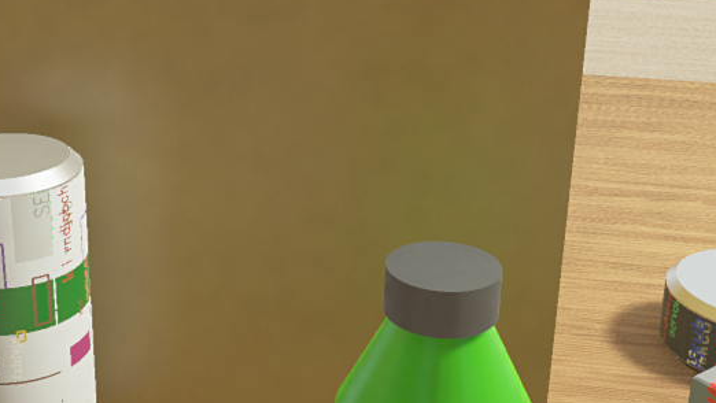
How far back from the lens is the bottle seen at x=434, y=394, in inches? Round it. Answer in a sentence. Relative to the camera, the bottle seen at x=434, y=394 sits at a depth of 11 inches.
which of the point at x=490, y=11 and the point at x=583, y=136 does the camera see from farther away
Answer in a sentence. Seen from the camera, of the point at x=490, y=11 and the point at x=583, y=136 the further one is the point at x=583, y=136.
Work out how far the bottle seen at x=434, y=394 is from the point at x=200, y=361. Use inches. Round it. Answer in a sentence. Going straight from the bottle seen at x=434, y=394 to the point at x=200, y=361 covers 7 inches.
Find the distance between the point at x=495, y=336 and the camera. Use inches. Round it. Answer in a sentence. The distance between the lens and the point at x=495, y=336 is 12 inches.
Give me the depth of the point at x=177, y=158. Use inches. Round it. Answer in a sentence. The point at x=177, y=158 is at a depth of 16 inches.
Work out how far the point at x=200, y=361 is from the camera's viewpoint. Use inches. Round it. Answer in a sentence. The camera is separated from the point at x=200, y=361 by 18 inches.
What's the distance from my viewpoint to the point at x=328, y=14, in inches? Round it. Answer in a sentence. Looking through the camera, the point at x=328, y=14 is about 15 inches away.
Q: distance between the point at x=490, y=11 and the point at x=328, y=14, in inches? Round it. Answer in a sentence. The 3D distance between the point at x=490, y=11 and the point at x=328, y=14 comes to 2 inches.
